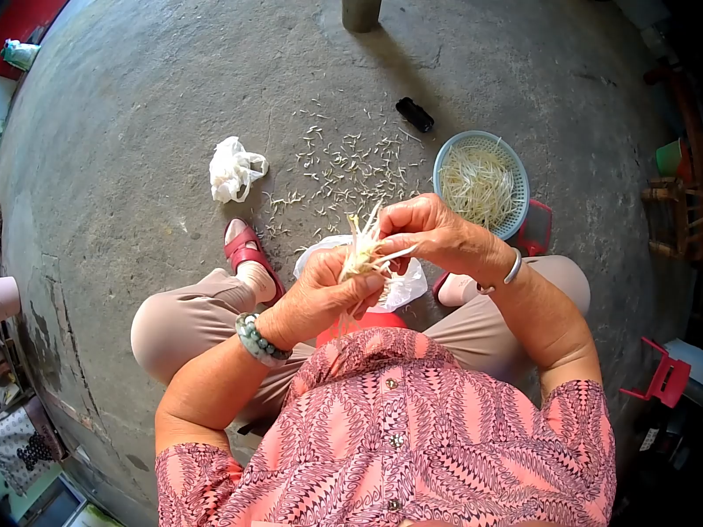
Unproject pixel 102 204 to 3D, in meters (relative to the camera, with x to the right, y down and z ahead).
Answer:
(-0.967, -0.228, 0.693)

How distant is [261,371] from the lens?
10.19 inches

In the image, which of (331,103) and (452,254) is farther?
(331,103)

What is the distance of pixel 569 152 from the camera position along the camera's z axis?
2.356 ft

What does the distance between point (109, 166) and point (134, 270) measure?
0.446 m

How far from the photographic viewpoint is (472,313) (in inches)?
15.84

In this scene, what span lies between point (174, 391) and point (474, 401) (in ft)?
1.053

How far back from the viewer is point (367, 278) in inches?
9.61

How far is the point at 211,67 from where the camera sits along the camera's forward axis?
24.75 inches

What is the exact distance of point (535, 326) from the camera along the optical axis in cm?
25.0

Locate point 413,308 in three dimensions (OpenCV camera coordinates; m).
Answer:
(0.172, 0.126, 0.730)

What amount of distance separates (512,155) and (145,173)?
3.720 feet

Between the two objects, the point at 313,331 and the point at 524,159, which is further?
the point at 524,159

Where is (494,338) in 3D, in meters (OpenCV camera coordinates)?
(0.221, 0.116, 0.363)

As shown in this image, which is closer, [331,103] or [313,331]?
[313,331]

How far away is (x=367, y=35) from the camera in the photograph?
2.076 feet

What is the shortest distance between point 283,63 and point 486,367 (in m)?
0.923

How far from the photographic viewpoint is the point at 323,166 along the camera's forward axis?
2.249ft

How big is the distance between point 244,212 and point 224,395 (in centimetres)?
54.3

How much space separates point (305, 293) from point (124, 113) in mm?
1124

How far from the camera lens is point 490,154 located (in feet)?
2.088
